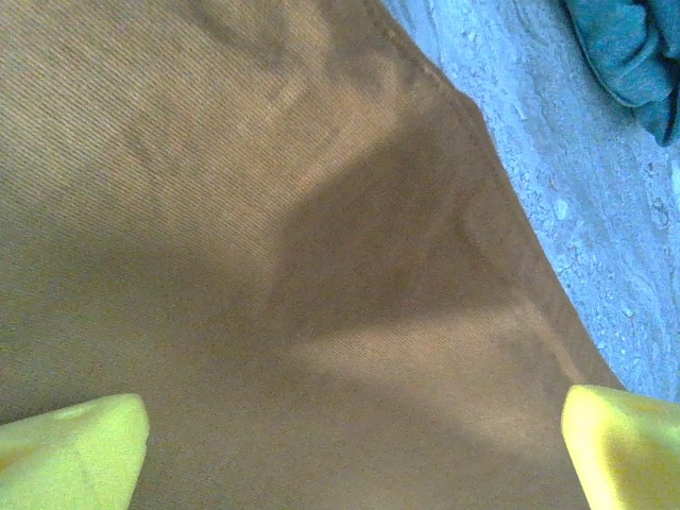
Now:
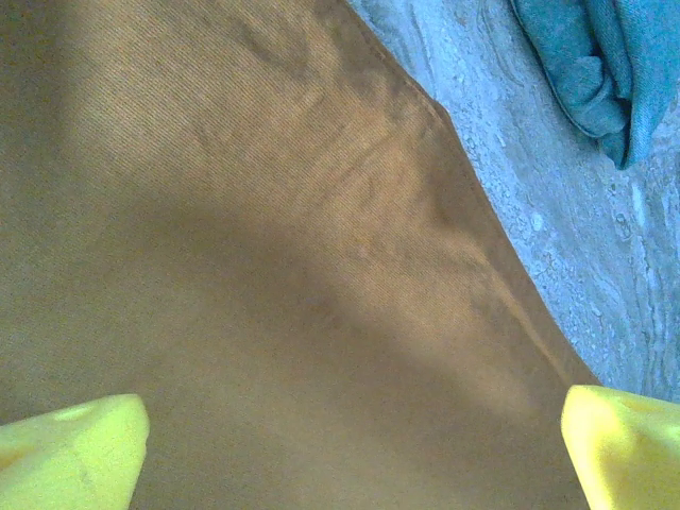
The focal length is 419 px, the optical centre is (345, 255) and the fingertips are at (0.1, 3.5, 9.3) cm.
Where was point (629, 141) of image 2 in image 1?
[675, 111]
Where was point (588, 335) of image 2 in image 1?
[617, 338]
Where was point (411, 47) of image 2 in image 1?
out of view
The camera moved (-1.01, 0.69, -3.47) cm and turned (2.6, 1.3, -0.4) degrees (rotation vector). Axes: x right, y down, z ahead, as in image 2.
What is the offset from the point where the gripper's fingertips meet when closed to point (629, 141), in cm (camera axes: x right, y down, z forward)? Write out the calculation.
Match in image 1: (675, 111)
Lens distortion: small
With the camera's turn undone = (675, 111) rotated by (-2.6, -1.3, 0.4) degrees = (656, 136)
Disparity in x = 656 − 629 = 27 px
Pixels from centre = 656 − 345 = 311 px
Depth = (focal length × move right − pixels from centre × move ahead) ÷ disparity = (419 × (-1.01) − 311 × (-3.47)) ÷ 27 = (-423.19 − (-1079.17)) ÷ 27 = 655.98 ÷ 27 = 24.3 cm
Right of the camera ≈ 16.8 cm
Down from the camera ≈ -6.7 cm
From the fingertips = (right, down, depth) − fingertips = (16.8, -6.7, 24.3) − (0.1, 3.5, 9.3) = (16.7, -10.2, 15.0) cm
Between the fingers? no
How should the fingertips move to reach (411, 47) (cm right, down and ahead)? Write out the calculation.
Match in image 1: out of view, so can't triangulate
Depth ≈ 20.0 cm
Right of the camera ≈ 3.2 cm
Down from the camera ≈ -10.1 cm
From the fingertips = (right, down, depth) − fingertips = (3.2, -10.1, 20.0) − (0.1, 3.5, 9.3) = (3.1, -13.6, 10.7) cm
Between the fingers? no
